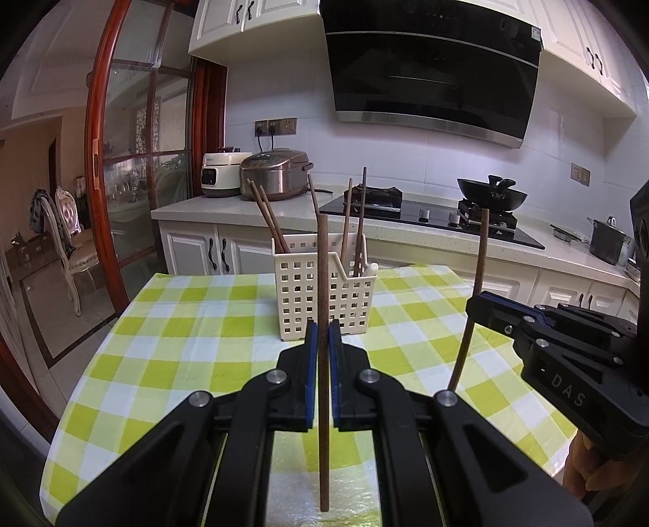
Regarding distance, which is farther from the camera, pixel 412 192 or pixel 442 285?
pixel 412 192

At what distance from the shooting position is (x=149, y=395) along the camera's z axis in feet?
0.794

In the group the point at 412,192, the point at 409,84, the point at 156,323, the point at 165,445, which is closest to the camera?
the point at 165,445

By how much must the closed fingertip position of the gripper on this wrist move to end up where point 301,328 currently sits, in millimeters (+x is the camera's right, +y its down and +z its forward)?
(-33, 58, 240)

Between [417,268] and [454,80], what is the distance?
0.807 m

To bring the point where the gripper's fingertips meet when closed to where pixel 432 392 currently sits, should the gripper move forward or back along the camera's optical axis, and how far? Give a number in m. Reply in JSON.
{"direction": "forward", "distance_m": 0.151}

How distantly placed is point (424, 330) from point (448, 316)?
80 millimetres

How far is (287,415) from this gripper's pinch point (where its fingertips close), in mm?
69

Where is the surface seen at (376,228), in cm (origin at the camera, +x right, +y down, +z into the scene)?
(14.3, -10.4, 66.7)

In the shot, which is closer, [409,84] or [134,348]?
[134,348]

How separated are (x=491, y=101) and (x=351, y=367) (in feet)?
3.869

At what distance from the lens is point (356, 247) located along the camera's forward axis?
410mm

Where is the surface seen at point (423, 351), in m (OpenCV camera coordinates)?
(0.158, 0.133, 0.358)

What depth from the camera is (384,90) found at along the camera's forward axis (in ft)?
2.757

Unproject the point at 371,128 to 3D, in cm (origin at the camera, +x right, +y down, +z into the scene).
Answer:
(23.4, -67.5, 107.4)

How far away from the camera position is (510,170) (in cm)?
92.9

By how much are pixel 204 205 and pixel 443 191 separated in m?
1.104

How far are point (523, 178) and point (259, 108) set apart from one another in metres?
1.477

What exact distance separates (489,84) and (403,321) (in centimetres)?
101.5

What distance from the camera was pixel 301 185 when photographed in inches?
41.55

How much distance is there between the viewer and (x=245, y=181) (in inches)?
37.49

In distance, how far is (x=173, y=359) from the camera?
0.311 meters

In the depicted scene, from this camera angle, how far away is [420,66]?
0.700m

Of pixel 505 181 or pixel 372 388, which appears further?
pixel 505 181

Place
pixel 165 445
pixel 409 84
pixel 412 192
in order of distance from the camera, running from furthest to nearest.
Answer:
pixel 412 192
pixel 409 84
pixel 165 445

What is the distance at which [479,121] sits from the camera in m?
0.796

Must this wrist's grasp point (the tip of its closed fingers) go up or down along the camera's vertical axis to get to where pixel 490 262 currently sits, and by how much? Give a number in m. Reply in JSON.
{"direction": "up", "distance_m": 0.047}
